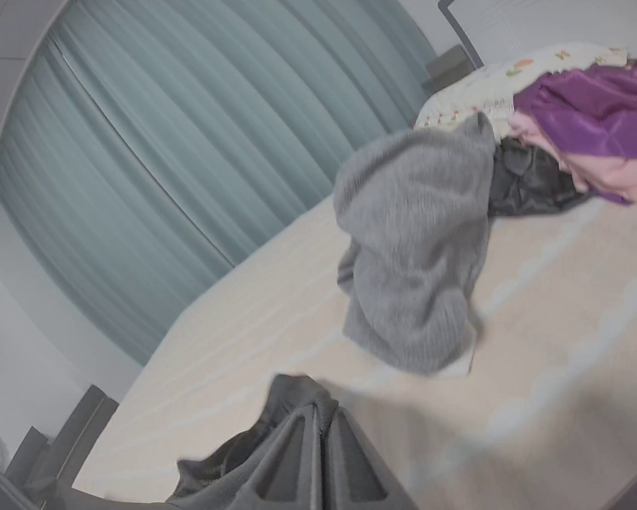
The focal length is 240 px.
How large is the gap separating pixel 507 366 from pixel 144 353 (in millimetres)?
2634

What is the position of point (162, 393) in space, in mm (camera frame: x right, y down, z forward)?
(-364, 307, 426)

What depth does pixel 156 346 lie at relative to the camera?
1797mm

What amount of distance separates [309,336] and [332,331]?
0.111 ft

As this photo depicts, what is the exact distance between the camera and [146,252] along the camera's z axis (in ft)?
4.708

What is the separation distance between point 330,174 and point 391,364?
125.6 centimetres

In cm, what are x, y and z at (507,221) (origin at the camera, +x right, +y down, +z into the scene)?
(18.9, -3.8, 20.2)

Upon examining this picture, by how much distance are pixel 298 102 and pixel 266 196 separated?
0.533 metres

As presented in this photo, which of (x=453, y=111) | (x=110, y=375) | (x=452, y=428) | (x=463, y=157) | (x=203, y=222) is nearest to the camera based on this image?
(x=452, y=428)

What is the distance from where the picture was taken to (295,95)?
1.134m

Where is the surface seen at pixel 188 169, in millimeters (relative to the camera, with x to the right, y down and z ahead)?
(-745, -508, 1255)

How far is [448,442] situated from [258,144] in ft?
4.541

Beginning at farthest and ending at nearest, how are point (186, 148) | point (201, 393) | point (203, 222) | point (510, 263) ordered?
point (203, 222)
point (186, 148)
point (201, 393)
point (510, 263)

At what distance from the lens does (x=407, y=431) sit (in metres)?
0.114

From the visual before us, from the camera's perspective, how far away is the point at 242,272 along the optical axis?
89.7 centimetres

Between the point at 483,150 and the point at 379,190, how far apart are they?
0.136m

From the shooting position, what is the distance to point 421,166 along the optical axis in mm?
194

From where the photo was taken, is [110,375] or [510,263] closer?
[510,263]

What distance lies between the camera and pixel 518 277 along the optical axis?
0.490ft

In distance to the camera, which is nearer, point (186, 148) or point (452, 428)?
point (452, 428)

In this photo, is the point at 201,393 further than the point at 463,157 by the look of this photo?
Yes

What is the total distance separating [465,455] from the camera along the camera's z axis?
0.083 metres

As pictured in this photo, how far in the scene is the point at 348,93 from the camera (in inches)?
44.63
